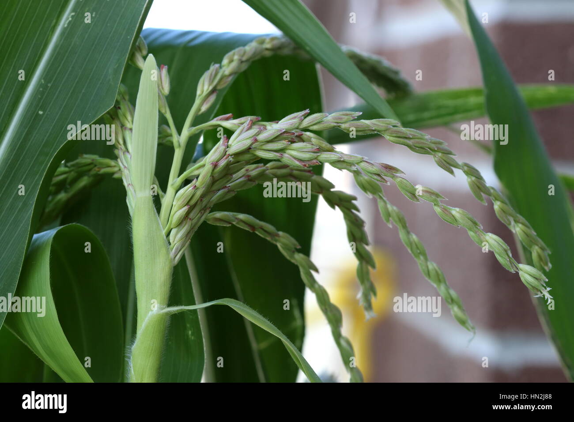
### Which of the green stem at 149,290 and the green leaf at 207,259 is at the front, depth-wise?
The green stem

### In this picture, how far from the camera is the out-of-focus green leaf at 70,306 in millimeters?
243 millimetres

### Could you estimate how far the surface at 310,129 is from the camera in millimeters?
199 millimetres

